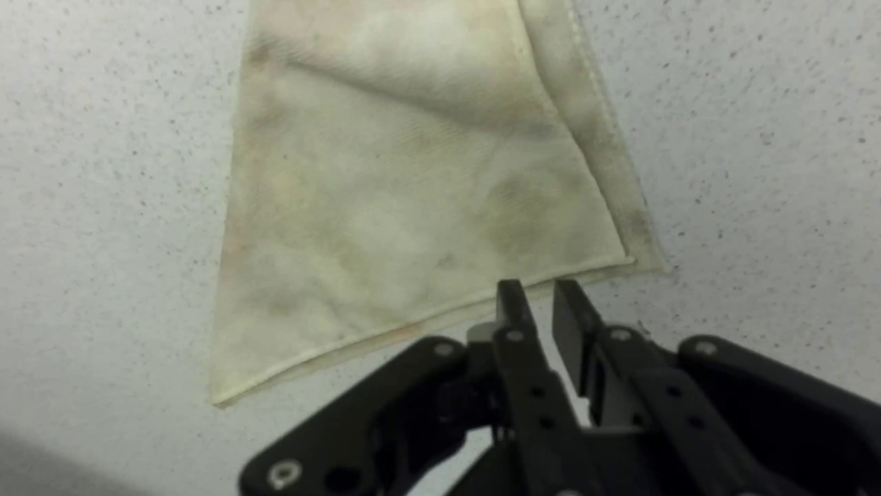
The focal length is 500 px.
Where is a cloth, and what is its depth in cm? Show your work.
Position in the image: (432, 180)
Endpoints: (228, 204), (600, 89)
Span in pixels = √((600 - 228)² + (204 - 89)²) = 389 px
True span ≈ 18.7 cm
Depth = focal length × true span / span in pixels = 500 × 18.7 / 389 = 24.0 cm
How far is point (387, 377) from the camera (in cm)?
11.0
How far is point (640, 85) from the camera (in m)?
0.206
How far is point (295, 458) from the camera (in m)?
0.087
